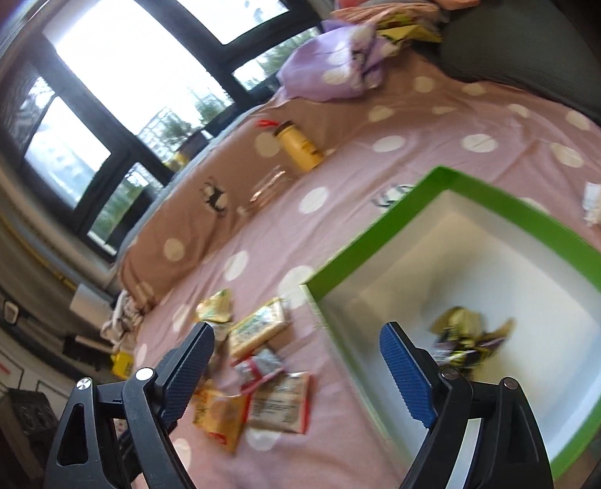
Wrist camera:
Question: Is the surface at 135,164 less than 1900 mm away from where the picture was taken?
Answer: yes

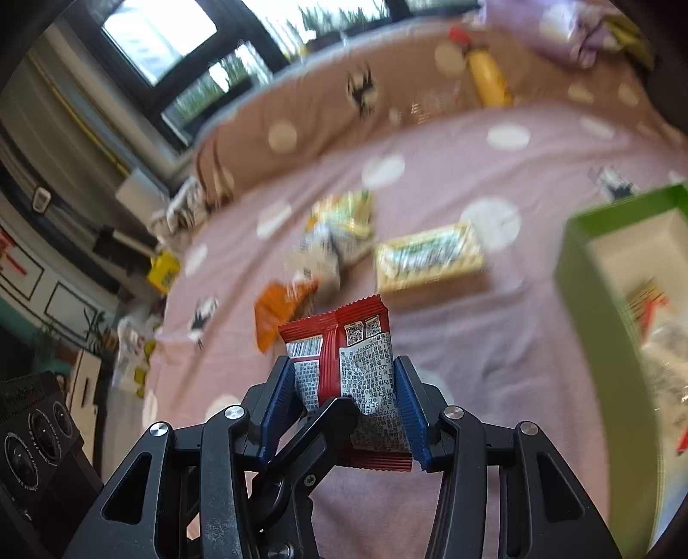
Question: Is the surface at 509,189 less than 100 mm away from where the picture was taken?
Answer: no

